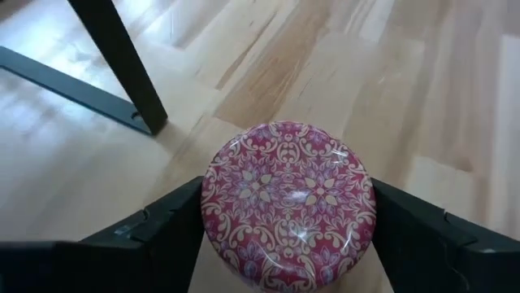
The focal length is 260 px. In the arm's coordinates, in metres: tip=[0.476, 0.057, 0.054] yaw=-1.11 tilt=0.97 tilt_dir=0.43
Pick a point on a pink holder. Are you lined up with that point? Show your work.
Pink holder: at (288, 200)
Spot straight below the gripper: (286, 195)
Error right in the picture ~ -0.002 m
Error up in the picture ~ -0.009 m
Picture right, in the arm's axes = (cos(yaw), sin(yaw)) = (cos(-1.11), sin(-1.11)) = (0.445, -0.896)
Picture up, in the arm's axes = (-sin(yaw), cos(yaw)) = (0.896, 0.445)
Move = error right * picture right + error up * picture up = -0.002 * (0.445, -0.896) + (-0.009) * (0.896, 0.445) = (-0.009, -0.002) m
New position = tip + move = (0.476, 0.057) + (-0.009, -0.002) = (0.467, 0.055) m
Distance to move = sqrt((-0.009)**2 + (-0.002)**2) = 0.009 m
Lined up (within 0.02 m)? 0.009 < 0.02, so yes
